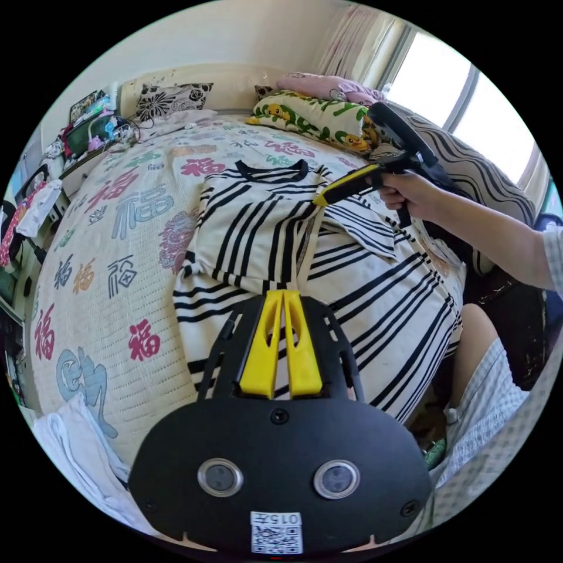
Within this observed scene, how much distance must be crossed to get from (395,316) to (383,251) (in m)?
0.14

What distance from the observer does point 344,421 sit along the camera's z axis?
42mm

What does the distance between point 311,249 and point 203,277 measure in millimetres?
160

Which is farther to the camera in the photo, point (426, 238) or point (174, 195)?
point (426, 238)

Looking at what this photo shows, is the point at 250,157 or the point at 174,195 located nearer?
the point at 174,195

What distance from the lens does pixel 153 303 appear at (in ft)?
0.57

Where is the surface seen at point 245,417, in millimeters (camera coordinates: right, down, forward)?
(-13, 44, 44)

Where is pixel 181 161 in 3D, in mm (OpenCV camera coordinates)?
(-308, -375, 344)

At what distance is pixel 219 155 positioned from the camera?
40.9cm

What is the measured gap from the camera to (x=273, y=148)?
0.50 m

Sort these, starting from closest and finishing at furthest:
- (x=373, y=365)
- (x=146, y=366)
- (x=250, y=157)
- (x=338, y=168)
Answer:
(x=146, y=366) → (x=373, y=365) → (x=250, y=157) → (x=338, y=168)

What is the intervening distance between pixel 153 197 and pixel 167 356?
0.34m

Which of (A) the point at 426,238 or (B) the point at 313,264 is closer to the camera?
(B) the point at 313,264

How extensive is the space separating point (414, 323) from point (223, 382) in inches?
12.97

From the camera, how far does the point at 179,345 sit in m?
0.16

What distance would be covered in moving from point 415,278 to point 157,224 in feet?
1.78

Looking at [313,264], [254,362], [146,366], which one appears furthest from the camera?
[313,264]

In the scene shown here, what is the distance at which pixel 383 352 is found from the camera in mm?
212

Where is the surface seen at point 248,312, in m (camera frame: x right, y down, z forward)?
(-0.022, 0.015, 0.098)

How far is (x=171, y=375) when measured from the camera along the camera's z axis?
14.5 centimetres

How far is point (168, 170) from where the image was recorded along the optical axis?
31.7 cm

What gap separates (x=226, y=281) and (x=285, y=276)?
79 millimetres

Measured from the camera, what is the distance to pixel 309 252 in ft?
0.79
